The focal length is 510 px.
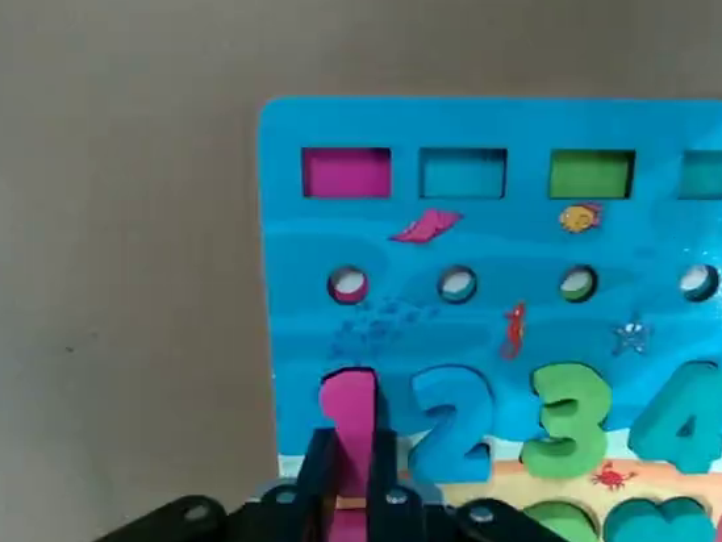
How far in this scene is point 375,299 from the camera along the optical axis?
0.158 metres

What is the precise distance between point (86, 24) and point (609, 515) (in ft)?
0.751

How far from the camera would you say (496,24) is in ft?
0.470

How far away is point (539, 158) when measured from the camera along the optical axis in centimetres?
14.7

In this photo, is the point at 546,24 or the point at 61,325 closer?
the point at 546,24

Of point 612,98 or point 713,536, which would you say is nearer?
point 612,98

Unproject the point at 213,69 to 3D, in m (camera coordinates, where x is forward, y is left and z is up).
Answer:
(0.147, 0.041, 0.057)

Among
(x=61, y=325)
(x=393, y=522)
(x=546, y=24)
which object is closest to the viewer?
(x=393, y=522)

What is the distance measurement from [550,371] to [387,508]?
0.268 ft

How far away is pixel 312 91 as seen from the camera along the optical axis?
0.148 m

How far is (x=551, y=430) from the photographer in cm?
16.1

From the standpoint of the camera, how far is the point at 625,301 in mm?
157

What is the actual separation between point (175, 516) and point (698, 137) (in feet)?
0.550

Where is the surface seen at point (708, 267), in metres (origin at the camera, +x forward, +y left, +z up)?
(0.156, -0.110, 0.001)

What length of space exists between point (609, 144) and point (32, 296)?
182 millimetres

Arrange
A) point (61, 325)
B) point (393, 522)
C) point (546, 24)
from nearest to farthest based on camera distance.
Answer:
point (393, 522), point (546, 24), point (61, 325)

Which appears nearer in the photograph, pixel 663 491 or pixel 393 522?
pixel 393 522

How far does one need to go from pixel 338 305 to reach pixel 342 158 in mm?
44

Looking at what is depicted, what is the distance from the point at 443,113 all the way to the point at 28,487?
0.616 ft

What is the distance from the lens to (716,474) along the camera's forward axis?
172 mm

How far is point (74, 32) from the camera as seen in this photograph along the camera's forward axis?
0.145 metres

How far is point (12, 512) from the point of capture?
18.2cm

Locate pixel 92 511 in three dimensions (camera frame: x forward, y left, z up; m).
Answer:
(0.182, 0.096, -0.086)
